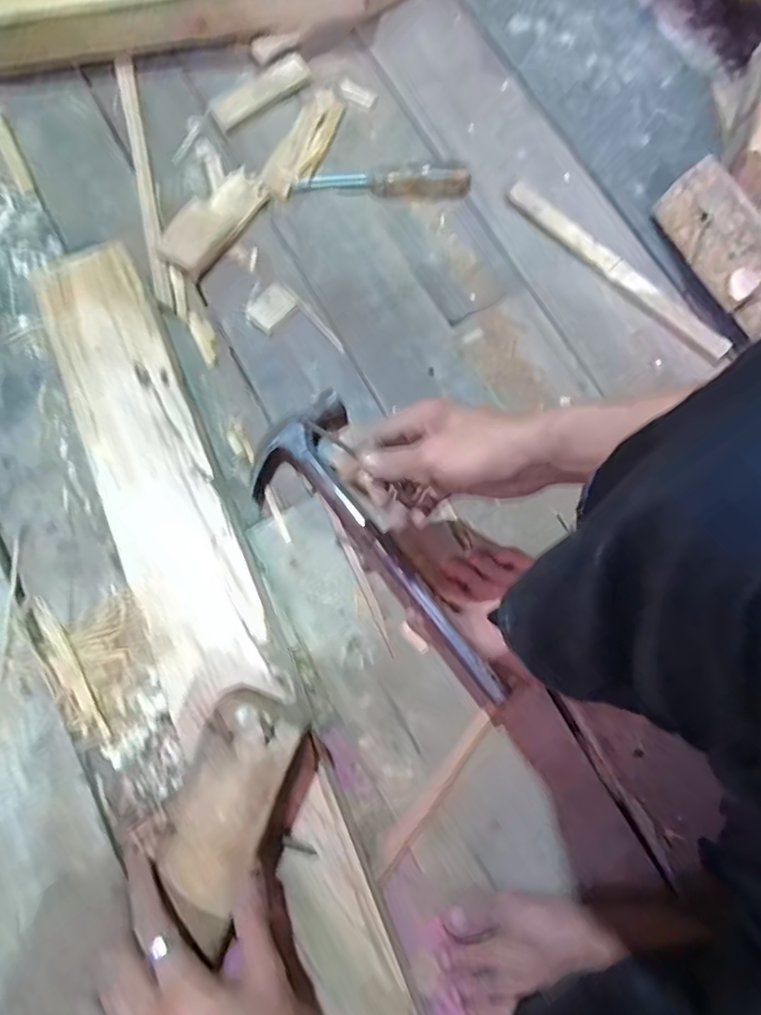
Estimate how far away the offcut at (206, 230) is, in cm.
64.4
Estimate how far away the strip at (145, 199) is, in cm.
65.6
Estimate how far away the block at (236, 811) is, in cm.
40.5
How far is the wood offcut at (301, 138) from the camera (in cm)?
67.5
